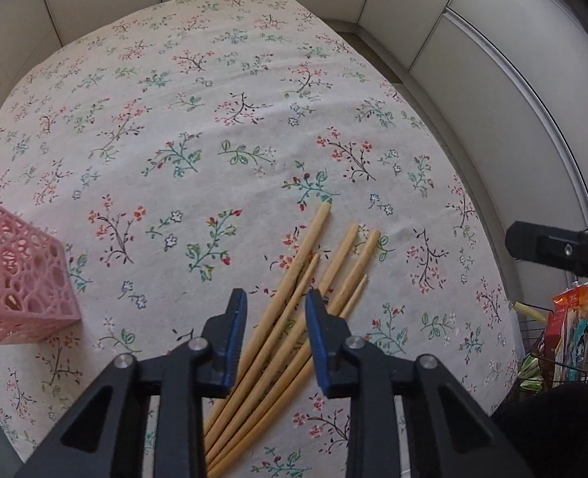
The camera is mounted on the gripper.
Q1. farther from camera: point 153,139 or point 215,345?
A1. I'd go with point 153,139.

Q2. Is point 178,267 further back in the scene than point 454,348?
A2. no

Q3. What's the length of the vector from point 215,345 to point 85,152?
A3. Best guess: 224 mm.

Q4. As seen in the photo, which lies farther from the camera: point 85,152 or point 213,58?
A4. Probably point 213,58.

Q5. Quick one: depth of point 63,210?
A5. 140 mm, roughly.

